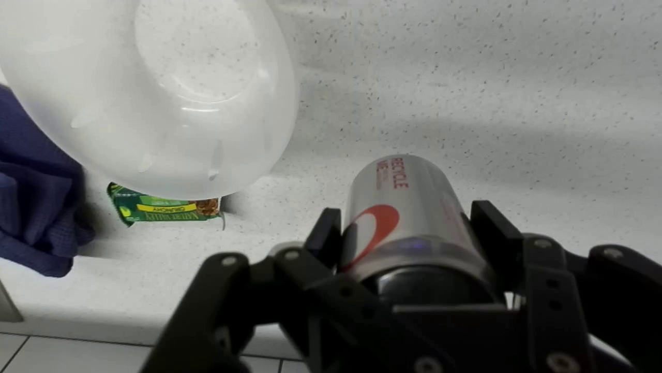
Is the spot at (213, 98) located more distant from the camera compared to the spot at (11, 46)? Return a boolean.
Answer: True
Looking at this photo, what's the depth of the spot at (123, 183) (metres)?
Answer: 0.300 metres.
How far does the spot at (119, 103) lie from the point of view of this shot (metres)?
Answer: 0.318 metres.
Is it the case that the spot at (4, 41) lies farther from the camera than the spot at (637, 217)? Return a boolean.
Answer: False
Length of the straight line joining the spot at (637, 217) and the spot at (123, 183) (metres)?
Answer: 0.483 metres.
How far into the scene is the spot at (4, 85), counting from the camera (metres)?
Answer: 0.349 metres.
